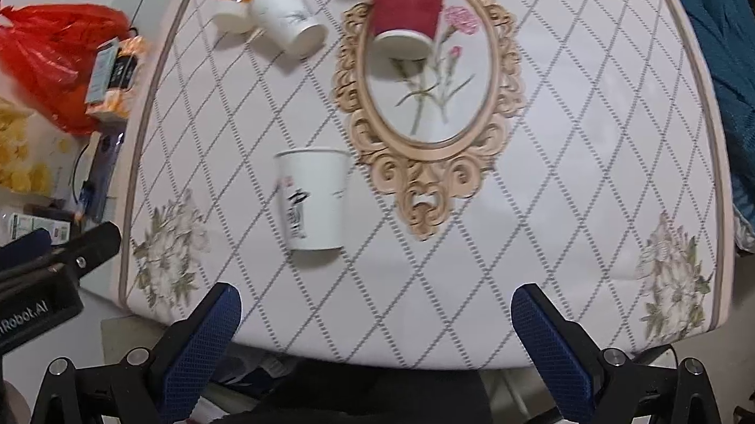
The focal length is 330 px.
the white cup at (313, 174) real width:
2.3 inches
the white cup at (313, 174) depth estimate:
11.3 inches
the white cup at (313, 174) maximum length:
3.6 inches
